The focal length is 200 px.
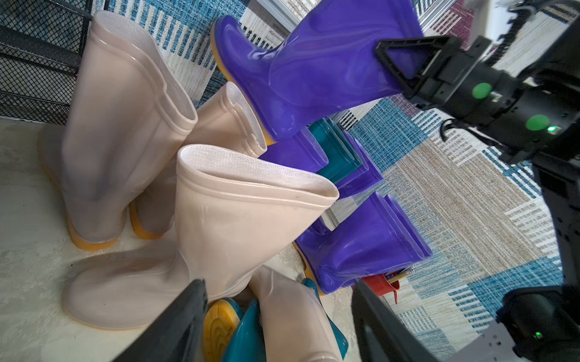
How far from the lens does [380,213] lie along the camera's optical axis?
1.505ft

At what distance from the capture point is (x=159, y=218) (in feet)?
1.095

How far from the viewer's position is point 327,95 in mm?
320

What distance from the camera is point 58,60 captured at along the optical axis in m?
0.322

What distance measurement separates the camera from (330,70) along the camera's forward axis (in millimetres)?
304

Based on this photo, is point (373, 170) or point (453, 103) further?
point (373, 170)

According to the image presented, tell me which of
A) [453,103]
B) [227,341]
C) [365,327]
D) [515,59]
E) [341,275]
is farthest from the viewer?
[515,59]

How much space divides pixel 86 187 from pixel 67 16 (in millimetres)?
250

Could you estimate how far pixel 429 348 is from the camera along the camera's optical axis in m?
0.693

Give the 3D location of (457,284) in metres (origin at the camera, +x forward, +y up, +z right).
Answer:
(0.646, -0.324, 0.569)

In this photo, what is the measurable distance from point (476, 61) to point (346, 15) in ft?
0.532

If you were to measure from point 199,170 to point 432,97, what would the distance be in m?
0.272

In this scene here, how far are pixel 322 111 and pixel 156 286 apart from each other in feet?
1.101

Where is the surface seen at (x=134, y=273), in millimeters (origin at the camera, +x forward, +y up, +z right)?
(263, -119, -189)

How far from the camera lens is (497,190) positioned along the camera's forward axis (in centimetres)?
58.9

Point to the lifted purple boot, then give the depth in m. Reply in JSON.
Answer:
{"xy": [313, 62], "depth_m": 0.308}

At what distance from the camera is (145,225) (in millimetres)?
343

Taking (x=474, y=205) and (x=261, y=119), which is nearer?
(x=261, y=119)
